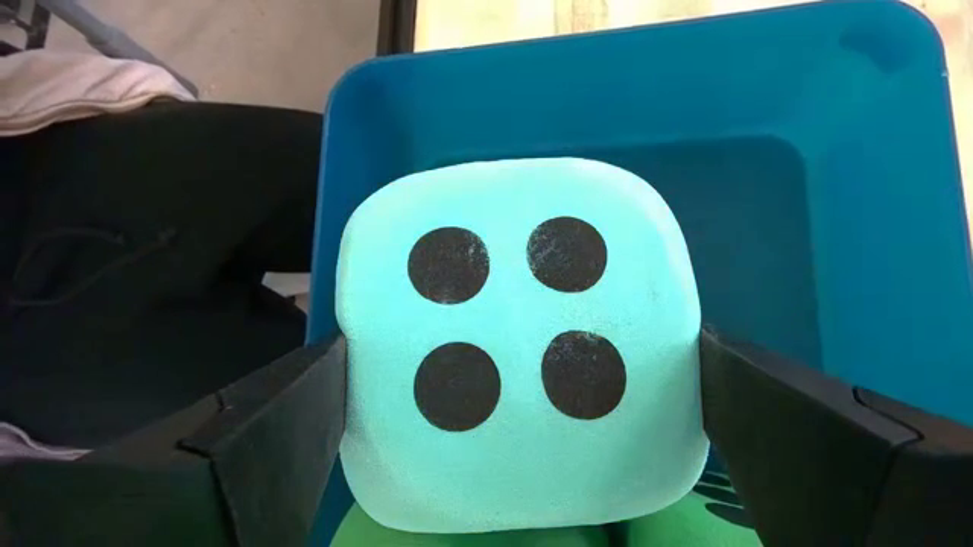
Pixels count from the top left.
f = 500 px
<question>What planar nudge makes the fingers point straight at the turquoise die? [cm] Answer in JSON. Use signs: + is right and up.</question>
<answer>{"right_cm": -0.3, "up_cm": 1.5}</answer>
